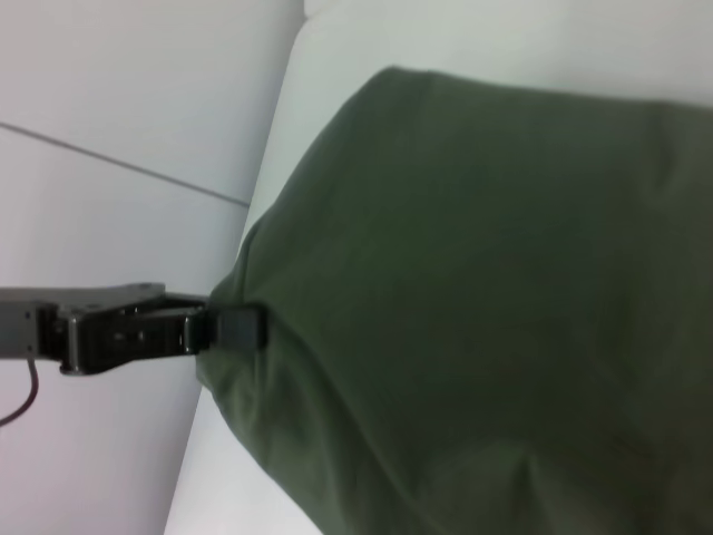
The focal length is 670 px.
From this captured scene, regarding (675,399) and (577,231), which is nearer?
(675,399)

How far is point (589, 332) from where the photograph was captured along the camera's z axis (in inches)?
10.97

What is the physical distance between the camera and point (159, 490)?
0.71 meters

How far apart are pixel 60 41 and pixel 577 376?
580 millimetres

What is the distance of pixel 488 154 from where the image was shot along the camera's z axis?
1.162ft

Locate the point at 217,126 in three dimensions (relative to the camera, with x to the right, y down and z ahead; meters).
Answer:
(-0.154, -0.152, 0.718)

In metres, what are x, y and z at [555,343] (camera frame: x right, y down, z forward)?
(0.082, 0.031, 0.289)

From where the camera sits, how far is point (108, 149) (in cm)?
66.5

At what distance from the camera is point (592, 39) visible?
333 mm

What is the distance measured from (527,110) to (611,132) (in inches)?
2.31

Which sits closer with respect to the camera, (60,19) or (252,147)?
(60,19)

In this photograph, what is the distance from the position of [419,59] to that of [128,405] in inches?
17.67

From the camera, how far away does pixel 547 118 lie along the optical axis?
1.105 feet

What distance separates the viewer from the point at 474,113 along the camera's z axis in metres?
0.38

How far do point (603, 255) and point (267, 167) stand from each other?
0.48m

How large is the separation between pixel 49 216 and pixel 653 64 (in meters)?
0.55

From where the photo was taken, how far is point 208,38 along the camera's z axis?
0.71 m

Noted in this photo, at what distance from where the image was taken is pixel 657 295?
258 mm

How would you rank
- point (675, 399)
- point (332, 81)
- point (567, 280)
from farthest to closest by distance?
point (332, 81) > point (567, 280) > point (675, 399)

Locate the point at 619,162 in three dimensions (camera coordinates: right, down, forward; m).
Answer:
(0.110, -0.046, 0.291)

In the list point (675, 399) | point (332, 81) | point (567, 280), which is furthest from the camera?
point (332, 81)

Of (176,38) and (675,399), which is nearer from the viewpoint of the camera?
(675,399)

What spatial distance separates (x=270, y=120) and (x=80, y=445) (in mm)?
386
